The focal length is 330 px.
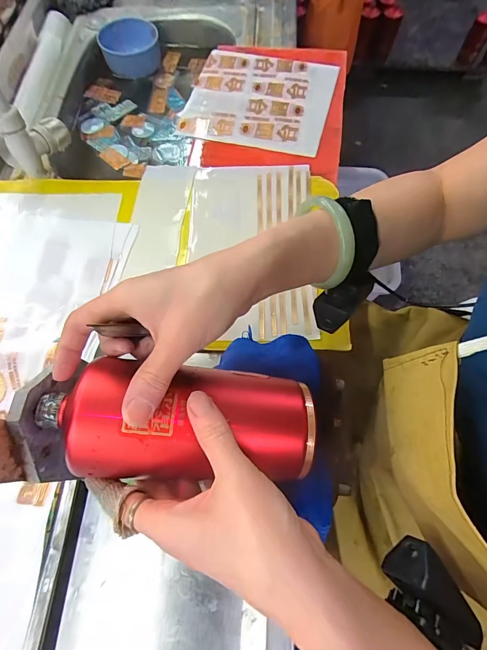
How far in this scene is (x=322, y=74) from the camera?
21.44 inches

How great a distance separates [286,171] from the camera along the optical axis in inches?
17.65

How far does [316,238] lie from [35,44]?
2.223 ft

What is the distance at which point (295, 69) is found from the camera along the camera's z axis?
0.547m

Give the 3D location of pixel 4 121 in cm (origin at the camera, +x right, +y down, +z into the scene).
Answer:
(-28.8, -24.5, 39.5)

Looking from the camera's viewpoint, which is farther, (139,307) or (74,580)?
(74,580)

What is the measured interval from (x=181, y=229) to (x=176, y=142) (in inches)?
9.62

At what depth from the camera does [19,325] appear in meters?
0.378

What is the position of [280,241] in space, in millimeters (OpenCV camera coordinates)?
(25, -56, 222)

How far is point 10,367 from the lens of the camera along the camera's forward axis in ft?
1.156

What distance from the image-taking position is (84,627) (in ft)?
0.928

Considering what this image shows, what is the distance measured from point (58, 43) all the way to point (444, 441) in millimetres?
831

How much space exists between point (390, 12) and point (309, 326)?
1.903 metres

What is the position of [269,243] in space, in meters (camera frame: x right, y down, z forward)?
(0.017, -0.055, 0.220)

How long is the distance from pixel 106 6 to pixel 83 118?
0.845 ft

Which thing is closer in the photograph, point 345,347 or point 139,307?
point 139,307

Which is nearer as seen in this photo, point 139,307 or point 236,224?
point 139,307

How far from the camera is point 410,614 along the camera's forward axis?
206 millimetres

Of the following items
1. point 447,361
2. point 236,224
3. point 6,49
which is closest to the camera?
point 447,361

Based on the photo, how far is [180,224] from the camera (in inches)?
16.73

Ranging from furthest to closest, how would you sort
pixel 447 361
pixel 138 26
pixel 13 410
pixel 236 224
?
1. pixel 138 26
2. pixel 236 224
3. pixel 13 410
4. pixel 447 361

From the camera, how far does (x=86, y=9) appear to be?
0.634 meters

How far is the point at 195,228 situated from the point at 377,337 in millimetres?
285
